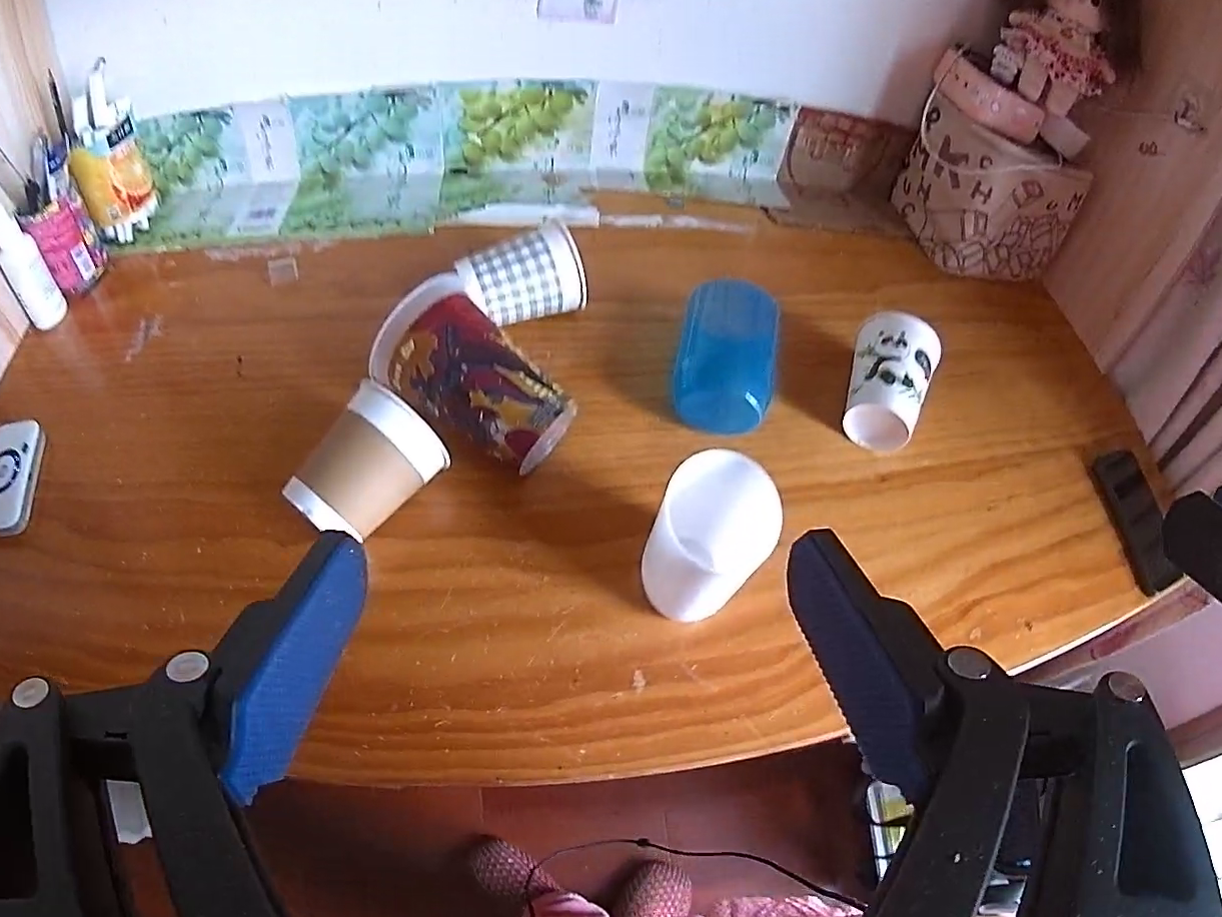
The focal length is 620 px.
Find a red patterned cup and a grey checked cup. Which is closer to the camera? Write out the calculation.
Red patterned cup: pixel (475, 382), depth ≈ 35.0 cm
Grey checked cup: pixel (530, 277), depth ≈ 43.0 cm
Comparison: 35.0 < 43.0
Closer: red patterned cup
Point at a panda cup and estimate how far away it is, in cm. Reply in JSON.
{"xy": [891, 380], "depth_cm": 38.7}
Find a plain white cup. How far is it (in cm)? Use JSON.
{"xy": [711, 551], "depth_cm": 26.9}
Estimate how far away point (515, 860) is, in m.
0.71
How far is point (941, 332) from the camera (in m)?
0.51
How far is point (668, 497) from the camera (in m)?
0.28
